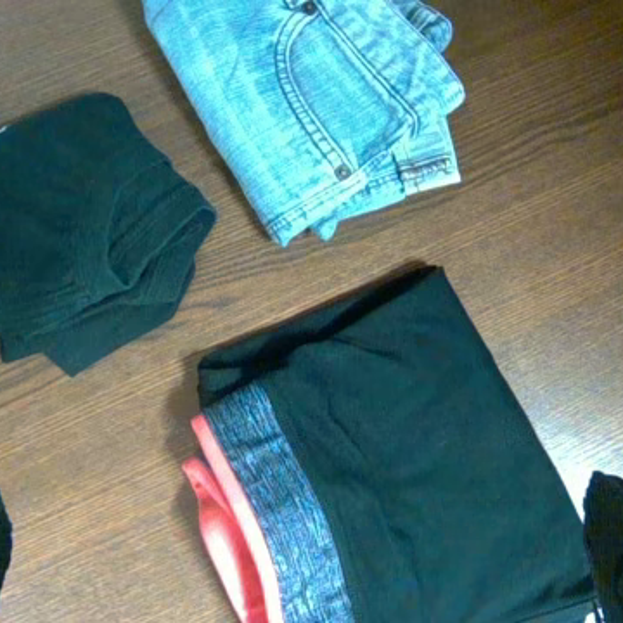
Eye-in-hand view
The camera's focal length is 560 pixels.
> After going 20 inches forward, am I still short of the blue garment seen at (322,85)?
Nope.
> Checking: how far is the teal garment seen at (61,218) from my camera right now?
Approximately 13 inches.
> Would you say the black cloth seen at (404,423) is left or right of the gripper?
Right.
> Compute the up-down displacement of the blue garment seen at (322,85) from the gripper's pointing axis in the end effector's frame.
2 inches up.
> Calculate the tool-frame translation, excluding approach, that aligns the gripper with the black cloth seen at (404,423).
3 inches right / 5 inches down.
